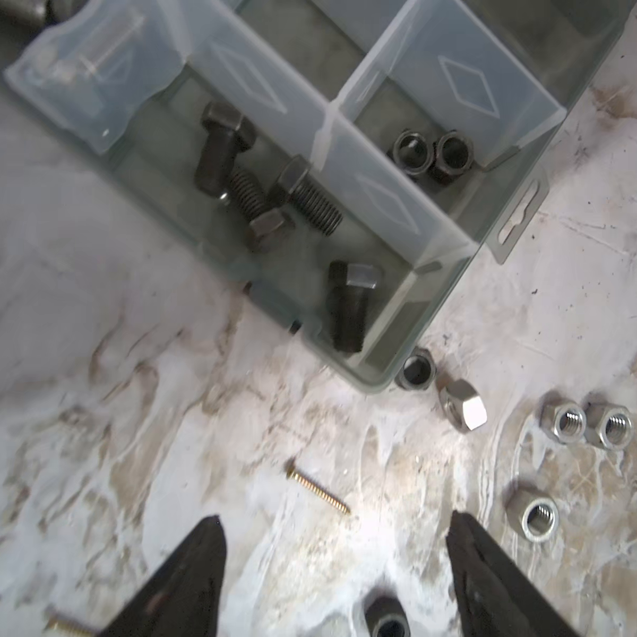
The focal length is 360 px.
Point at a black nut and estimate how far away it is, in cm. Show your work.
Position in the image: (380, 609)
Endpoints: (364, 616), (406, 616)
Span in the image = 406 - 364 = 42 px
Actual span ≈ 2.1 cm
Depth = focal length * actual span / span in the image = 360 * 2.1 / 42 = 18.0 cm
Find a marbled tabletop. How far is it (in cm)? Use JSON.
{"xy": [58, 386], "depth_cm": 16.5}
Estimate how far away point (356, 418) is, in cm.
19.0
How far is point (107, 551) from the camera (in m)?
0.170
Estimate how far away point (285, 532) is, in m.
0.185
